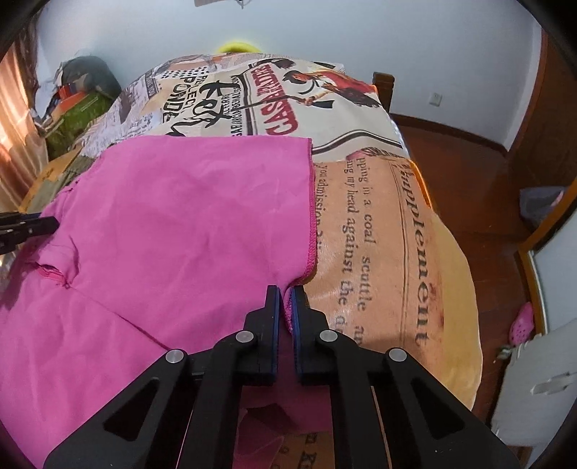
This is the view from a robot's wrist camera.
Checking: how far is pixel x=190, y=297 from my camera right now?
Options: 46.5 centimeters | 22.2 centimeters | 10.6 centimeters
10.6 centimeters
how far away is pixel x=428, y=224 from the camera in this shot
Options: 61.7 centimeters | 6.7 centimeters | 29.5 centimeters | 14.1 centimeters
14.1 centimeters
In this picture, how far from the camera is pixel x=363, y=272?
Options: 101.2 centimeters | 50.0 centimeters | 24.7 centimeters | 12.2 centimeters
12.2 centimeters
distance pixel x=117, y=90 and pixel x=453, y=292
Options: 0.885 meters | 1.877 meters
1.877 meters
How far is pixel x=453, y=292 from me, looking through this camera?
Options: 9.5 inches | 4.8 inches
4.8 inches
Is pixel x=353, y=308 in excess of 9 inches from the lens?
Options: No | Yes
No
